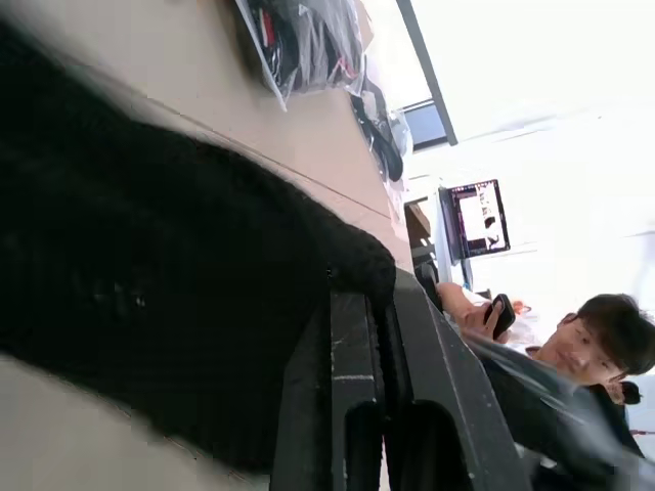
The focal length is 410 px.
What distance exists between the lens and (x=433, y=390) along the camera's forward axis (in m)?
0.061

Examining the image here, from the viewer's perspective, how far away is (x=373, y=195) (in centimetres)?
54.0

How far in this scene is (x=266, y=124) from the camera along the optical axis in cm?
30.7

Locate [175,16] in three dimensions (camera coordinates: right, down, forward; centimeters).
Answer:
(-8.9, -13.5, 23.2)

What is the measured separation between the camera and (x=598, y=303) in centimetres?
93.9

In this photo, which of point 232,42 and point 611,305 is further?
point 611,305

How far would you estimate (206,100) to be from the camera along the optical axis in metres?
0.246

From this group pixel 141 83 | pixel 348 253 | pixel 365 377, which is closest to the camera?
pixel 365 377

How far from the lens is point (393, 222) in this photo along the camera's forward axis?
60.9 cm

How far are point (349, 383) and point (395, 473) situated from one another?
0.057ft

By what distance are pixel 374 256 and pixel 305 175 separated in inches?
11.06

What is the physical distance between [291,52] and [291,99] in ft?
0.236

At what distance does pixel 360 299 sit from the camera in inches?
3.02

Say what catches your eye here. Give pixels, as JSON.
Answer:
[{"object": "black drawstring pouch", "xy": [154, 307]}]

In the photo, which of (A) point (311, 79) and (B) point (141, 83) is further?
(A) point (311, 79)

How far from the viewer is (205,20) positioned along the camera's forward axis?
258 mm

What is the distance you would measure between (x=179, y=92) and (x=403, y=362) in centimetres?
21.4

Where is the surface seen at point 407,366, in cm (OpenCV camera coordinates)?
(1.3, 1.9, 6.4)
